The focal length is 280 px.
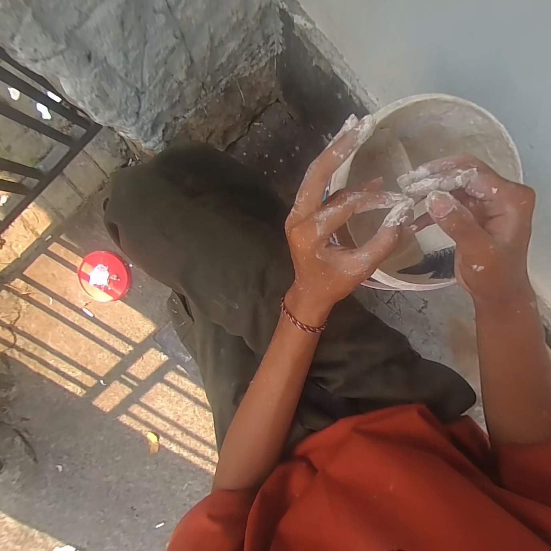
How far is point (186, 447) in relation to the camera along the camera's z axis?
1100 mm

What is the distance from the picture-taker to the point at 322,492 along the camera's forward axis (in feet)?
0.85

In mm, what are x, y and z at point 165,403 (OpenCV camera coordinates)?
(-423, 491, 1077)

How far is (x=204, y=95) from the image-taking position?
2.123ft

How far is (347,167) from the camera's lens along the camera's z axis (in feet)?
0.87

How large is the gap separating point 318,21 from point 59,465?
1.60 metres

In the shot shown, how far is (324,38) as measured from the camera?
0.53 metres

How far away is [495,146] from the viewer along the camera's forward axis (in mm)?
280

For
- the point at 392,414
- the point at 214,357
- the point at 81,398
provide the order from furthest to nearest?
the point at 81,398 > the point at 214,357 > the point at 392,414

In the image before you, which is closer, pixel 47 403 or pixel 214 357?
pixel 214 357

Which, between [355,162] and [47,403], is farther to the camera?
[47,403]

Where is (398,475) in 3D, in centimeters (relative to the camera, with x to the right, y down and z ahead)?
(10.2, 16.6, 23.2)

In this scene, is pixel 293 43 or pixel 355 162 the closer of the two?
pixel 355 162

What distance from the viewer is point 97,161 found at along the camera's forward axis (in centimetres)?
96.5

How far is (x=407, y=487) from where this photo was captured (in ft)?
0.72

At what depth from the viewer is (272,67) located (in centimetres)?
73.9

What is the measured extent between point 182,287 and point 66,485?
4.379 feet

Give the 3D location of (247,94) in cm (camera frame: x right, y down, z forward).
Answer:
(-7.6, -49.6, 76.7)

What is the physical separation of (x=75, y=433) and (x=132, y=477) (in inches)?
11.04

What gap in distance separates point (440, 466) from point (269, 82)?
0.90 meters

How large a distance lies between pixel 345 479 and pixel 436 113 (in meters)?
0.37

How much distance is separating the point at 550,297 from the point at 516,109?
1.318 feet

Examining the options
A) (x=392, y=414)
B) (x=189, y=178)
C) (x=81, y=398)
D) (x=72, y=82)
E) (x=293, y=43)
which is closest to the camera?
(x=392, y=414)
